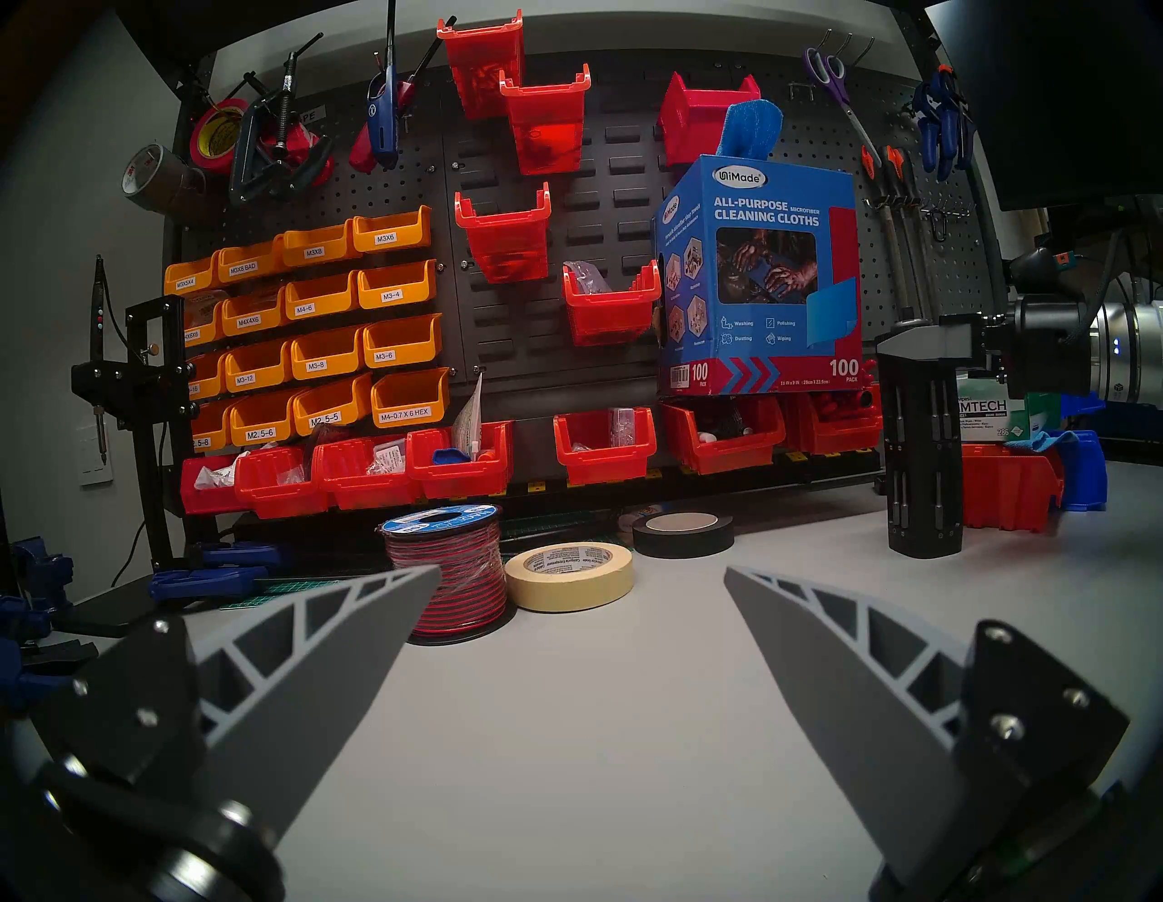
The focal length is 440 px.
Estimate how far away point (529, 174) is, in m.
0.594
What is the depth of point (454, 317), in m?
0.618
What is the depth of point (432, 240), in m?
0.608
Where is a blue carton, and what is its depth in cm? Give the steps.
Position in the image: (757, 248)
Opposite edges: (754, 160), (761, 393)
Apparent size = √((761 − 754)² + (393 − 160)²) = 233 px
True size ≈ 23.4 cm
Depth = focal length × true size ÷ apparent size = 440 × 23.4 ÷ 233 = 44.2 cm
